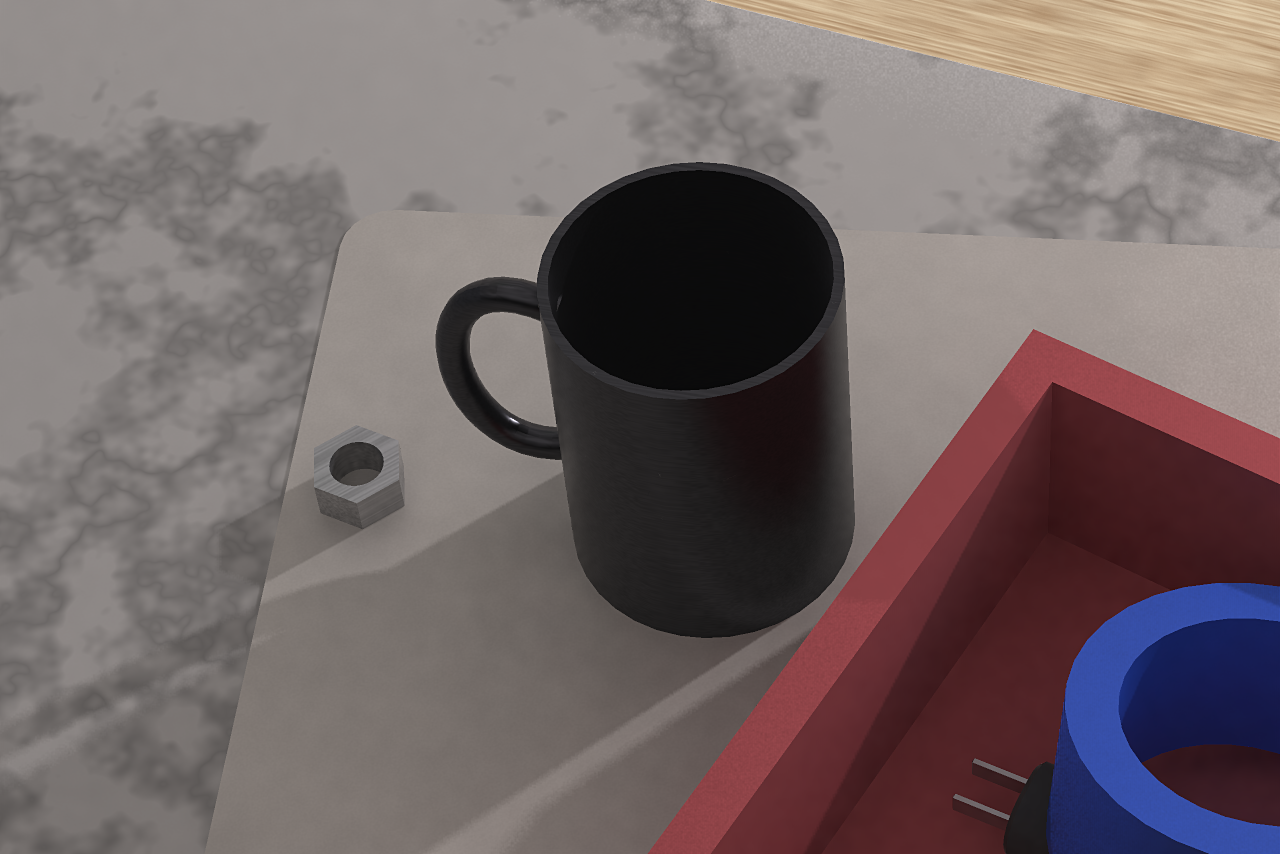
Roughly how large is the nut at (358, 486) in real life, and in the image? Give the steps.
Physical span ≈ 3.2 cm
Edges: (357, 425), (360, 527)
Span in the image = √((360 − 357)² + (527 − 425)²) = 102 px
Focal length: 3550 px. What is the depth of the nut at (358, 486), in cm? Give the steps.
Depth = focal length × physical span / span in the image = 3550 × 3.2 / 102 = 111.4 cm
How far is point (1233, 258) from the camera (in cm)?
111.0
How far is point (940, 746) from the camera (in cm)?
100.5
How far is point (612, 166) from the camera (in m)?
1.15
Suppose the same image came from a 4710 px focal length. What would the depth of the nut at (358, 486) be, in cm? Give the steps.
Depth = focal length × physical span / span in the image = 4710 × 3.2 / 102 = 147.8 cm
